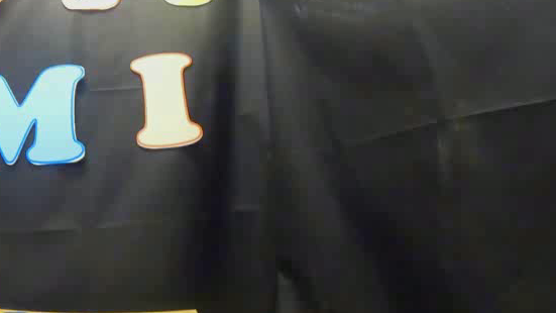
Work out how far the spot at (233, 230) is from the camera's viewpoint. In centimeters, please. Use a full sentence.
In this image, the depth of the spot at (233, 230) is roughly 66.9 cm.
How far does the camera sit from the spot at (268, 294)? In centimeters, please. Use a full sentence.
The camera sees the spot at (268, 294) at a depth of 67.0 cm.
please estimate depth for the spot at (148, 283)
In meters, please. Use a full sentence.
The spot at (148, 283) is at a depth of 0.560 m.
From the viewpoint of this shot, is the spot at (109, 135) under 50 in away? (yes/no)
Yes
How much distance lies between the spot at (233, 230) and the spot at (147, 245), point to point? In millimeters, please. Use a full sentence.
The segment joining the spot at (233, 230) and the spot at (147, 245) has a length of 183 mm.
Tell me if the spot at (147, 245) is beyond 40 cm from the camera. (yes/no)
Yes
